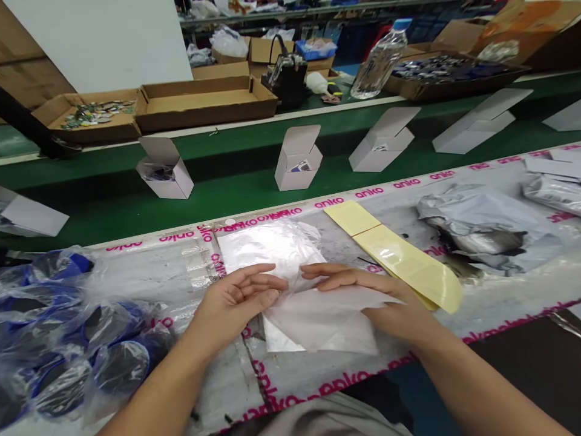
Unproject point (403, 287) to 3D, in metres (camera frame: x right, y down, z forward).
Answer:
(0.115, 0.098, 0.247)

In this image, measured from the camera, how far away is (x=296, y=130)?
343 mm

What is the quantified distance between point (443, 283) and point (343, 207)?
204 mm

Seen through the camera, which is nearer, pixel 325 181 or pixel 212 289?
pixel 212 289

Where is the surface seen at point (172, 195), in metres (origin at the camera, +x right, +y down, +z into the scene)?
(-0.243, -0.064, 0.346)

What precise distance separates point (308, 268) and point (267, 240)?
0.09 metres

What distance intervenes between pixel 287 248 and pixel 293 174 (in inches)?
7.29

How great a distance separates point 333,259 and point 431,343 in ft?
0.50

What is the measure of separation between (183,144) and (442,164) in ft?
2.35

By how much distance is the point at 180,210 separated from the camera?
37.8 centimetres

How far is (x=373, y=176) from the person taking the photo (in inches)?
20.98

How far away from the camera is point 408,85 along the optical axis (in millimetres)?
732

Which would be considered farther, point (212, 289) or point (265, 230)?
point (265, 230)

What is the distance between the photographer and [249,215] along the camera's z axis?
36.7 cm

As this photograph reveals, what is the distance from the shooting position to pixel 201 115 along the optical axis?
19.66 inches

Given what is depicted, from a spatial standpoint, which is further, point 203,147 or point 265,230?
point 203,147

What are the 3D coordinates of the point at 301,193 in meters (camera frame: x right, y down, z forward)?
(0.022, -0.072, 0.448)

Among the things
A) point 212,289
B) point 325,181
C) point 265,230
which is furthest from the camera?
point 325,181

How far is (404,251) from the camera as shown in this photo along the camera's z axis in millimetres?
379

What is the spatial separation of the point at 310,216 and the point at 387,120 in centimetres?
29.2

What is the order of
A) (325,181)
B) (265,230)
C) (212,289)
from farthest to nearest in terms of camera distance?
1. (325,181)
2. (265,230)
3. (212,289)

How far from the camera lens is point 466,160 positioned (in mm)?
669

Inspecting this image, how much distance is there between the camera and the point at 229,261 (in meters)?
0.30
